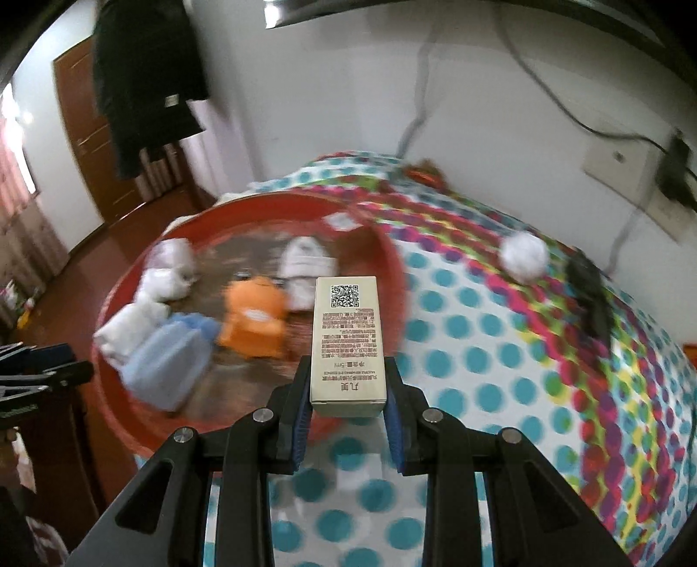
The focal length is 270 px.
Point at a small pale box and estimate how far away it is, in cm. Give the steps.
Pixel: (346, 331)
Edge pixels: (312, 347), (383, 346)
Size in the image = sqrt((383 - 312)^2 + (347 - 346)^2) = 71 px
Real size: about 2.9 cm
Depth = focal length * real size / size in the image = 270 * 2.9 / 71 = 11.0 cm
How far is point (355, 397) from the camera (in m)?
0.096
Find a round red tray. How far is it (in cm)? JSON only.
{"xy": [394, 262], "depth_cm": 21.7}
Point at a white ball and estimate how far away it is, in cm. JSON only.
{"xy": [522, 257], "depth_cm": 22.4}
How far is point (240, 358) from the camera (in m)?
0.208
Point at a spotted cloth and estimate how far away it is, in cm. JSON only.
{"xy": [457, 357], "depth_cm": 19.8}
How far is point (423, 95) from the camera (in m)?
0.309
